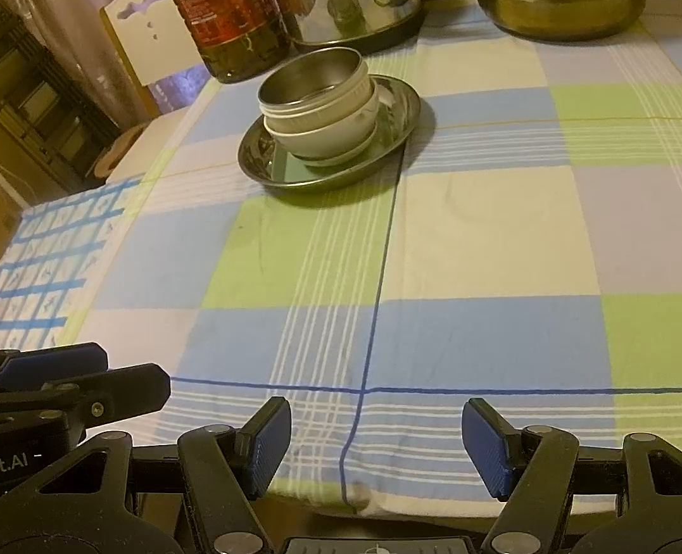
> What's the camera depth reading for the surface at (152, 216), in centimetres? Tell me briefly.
Approximately 57.7 cm.
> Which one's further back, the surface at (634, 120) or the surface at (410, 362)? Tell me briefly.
The surface at (634, 120), I'd say.
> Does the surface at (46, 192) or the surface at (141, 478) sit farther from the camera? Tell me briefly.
The surface at (46, 192) is farther.
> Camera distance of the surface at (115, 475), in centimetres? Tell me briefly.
Somewhere near 7.2 cm.
